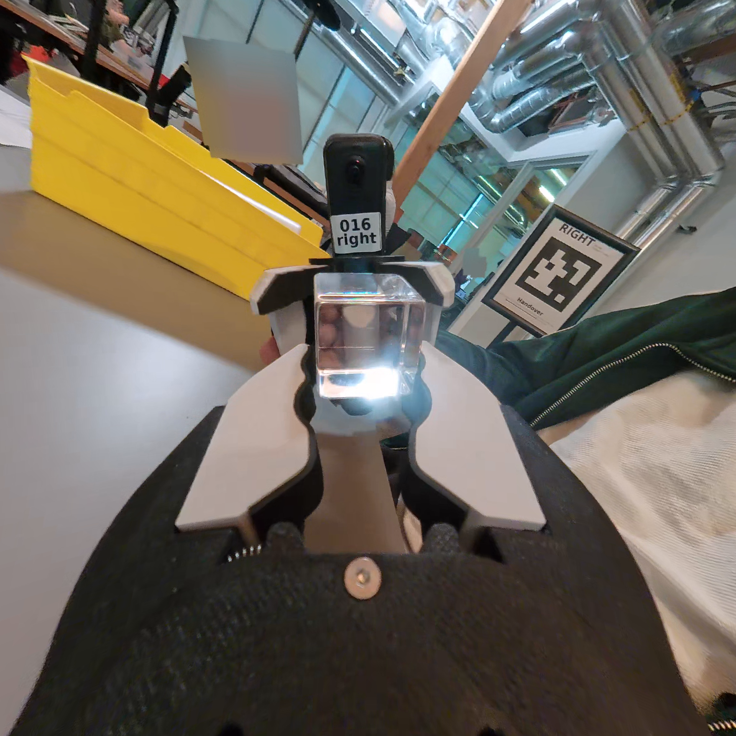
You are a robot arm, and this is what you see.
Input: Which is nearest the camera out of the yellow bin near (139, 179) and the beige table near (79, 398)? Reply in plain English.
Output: In the comparison between the yellow bin near (139, 179) and the beige table near (79, 398), the closer to the camera is the beige table.
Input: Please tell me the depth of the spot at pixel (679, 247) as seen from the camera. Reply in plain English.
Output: The camera is separated from the spot at pixel (679, 247) by 2.313 m.
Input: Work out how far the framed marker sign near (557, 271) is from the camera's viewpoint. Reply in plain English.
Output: In camera coordinates, the framed marker sign near (557, 271) has a depth of 0.856 m.
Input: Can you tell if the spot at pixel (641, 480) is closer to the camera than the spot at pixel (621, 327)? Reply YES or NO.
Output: YES.
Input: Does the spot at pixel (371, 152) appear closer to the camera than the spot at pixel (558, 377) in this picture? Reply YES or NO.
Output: YES.
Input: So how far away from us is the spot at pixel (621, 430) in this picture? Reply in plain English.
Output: The spot at pixel (621, 430) has a depth from the camera of 0.286 m.
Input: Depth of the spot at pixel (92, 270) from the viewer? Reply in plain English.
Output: The spot at pixel (92, 270) appears at a camera distance of 0.254 m.
